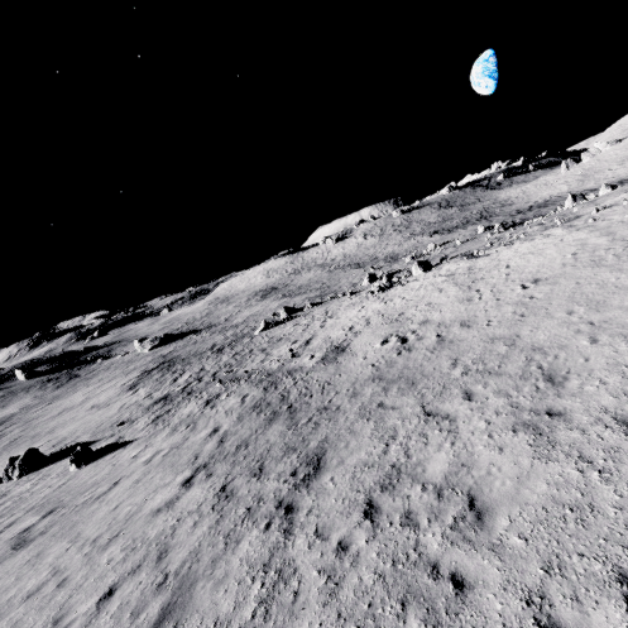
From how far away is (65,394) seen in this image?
49887 mm

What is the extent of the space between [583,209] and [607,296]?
15697 mm

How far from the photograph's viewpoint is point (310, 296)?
60294mm

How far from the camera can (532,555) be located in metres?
5.81

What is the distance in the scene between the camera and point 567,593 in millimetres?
5169

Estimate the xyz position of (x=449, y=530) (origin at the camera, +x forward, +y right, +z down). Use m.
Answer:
(6.82, 2.17, 3.48)

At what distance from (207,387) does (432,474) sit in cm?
1907

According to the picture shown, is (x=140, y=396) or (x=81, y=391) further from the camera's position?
(x=81, y=391)

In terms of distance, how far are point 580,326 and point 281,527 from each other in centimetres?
925

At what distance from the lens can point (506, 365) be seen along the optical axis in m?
11.1

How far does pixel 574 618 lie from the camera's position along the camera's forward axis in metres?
4.89

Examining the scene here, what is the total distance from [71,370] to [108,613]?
8210 centimetres

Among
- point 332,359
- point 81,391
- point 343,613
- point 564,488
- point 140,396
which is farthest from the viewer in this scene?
point 81,391

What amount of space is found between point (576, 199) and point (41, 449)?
1887 inches

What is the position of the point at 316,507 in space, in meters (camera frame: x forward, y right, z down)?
(8.75, 0.04, 4.04)

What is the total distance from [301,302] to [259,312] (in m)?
9.42

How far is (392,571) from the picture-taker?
651 cm

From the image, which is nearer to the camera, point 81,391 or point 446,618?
point 446,618

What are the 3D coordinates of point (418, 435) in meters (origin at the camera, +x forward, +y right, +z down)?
(9.80, 2.46, 2.84)

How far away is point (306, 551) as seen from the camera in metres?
7.64

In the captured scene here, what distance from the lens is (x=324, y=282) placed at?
7149 cm

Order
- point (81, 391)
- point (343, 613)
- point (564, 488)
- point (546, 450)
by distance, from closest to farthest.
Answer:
1. point (343, 613)
2. point (564, 488)
3. point (546, 450)
4. point (81, 391)
